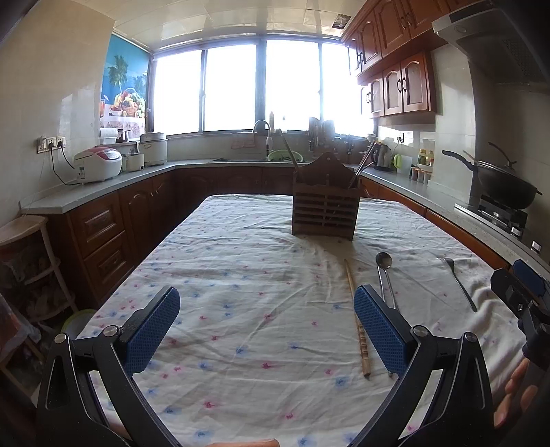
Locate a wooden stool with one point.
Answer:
(24,234)

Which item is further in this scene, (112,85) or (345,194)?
(112,85)

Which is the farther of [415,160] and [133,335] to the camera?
[415,160]

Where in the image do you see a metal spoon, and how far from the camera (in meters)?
[383, 265], 0.345 meters

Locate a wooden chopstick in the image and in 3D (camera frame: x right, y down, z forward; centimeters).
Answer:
[362,344], at (11.1, 13.4, 19.5)

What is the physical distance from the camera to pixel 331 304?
0.27m

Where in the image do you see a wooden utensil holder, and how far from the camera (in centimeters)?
(325,210), 44.7 centimeters

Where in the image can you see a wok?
(502,186)

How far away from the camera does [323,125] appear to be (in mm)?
1813

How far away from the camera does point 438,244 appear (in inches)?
16.30

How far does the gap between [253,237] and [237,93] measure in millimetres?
2203

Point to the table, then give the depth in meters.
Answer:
(241, 275), 0.330 meters

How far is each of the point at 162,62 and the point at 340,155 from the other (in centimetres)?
245.8

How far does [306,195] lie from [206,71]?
242.2 cm

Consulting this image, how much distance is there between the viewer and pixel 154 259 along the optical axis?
0.36m

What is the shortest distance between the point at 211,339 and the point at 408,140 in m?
2.03

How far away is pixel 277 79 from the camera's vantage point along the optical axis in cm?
195.7

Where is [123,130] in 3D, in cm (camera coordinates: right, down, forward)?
(-132.8, -89.2, 152.8)

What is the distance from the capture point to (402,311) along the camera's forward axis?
0.780ft

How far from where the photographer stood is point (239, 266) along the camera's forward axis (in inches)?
13.97

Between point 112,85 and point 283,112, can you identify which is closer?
point 112,85

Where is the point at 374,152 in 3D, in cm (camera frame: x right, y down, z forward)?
(93.3, -62.2, 154.9)

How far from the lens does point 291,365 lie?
180mm
